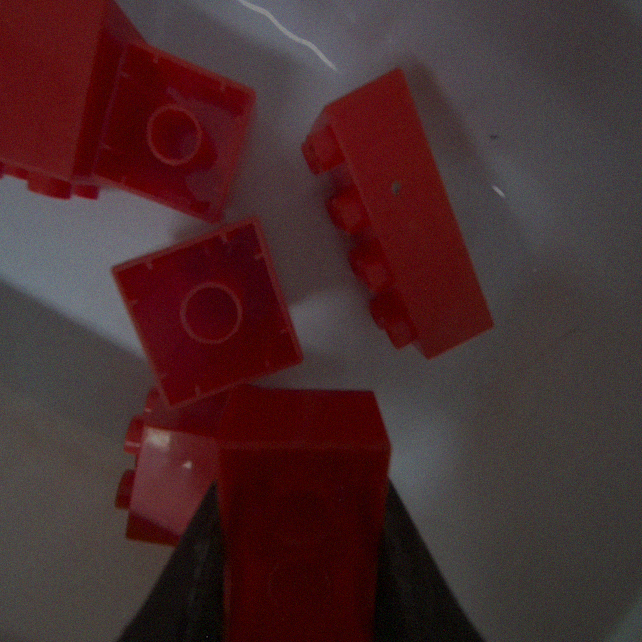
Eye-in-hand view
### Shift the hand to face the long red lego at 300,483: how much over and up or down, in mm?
Right 1 millimeter, up 23 millimeters

